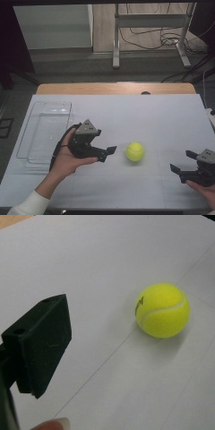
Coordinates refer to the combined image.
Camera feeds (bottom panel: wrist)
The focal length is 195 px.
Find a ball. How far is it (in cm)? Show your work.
Location: (162, 310)
Edges: (162, 283), (162, 338)
Apparent span = 338 - 283 = 55 px
True span: about 6.3 cm
Depth = focal length * true span / apparent span = 195 * 6.3 / 55 = 22.3 cm
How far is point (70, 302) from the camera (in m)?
0.27
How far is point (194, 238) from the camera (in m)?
0.41
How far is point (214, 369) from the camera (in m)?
0.24
